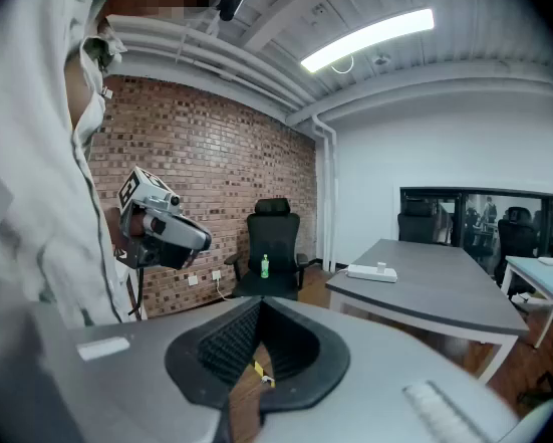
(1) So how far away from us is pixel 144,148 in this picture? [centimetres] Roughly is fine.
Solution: 90 cm.
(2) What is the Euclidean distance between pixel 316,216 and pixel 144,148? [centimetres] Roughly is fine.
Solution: 256 cm.
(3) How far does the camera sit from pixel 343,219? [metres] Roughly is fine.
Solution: 2.29 m.
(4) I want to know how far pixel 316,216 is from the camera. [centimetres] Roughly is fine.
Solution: 268 cm.
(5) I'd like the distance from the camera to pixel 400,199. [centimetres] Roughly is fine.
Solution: 172 cm.
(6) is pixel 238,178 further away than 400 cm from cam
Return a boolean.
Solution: False
